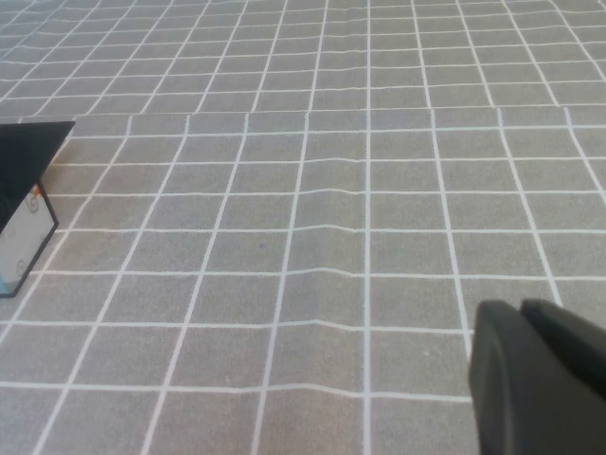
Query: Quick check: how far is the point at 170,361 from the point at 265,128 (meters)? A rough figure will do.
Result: 0.23 m.
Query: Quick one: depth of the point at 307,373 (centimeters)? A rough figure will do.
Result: 28 cm.
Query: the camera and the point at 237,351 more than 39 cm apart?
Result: No.
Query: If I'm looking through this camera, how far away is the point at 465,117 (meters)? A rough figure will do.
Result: 0.46 m.
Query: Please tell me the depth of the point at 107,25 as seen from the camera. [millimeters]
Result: 670 mm.
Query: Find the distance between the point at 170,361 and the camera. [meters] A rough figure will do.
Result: 0.29 m.
